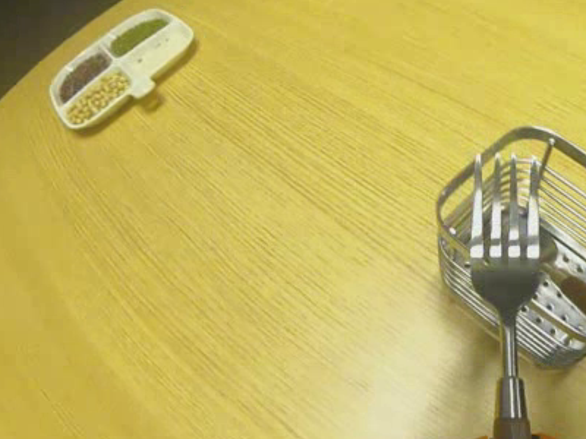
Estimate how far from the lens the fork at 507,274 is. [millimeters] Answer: 145 mm
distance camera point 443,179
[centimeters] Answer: 30.6 cm
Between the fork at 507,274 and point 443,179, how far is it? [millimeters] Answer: 172 mm
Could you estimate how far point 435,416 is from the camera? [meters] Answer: 0.225 m
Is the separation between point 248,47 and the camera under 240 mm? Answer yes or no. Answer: no
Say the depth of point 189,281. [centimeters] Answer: 32.2 cm
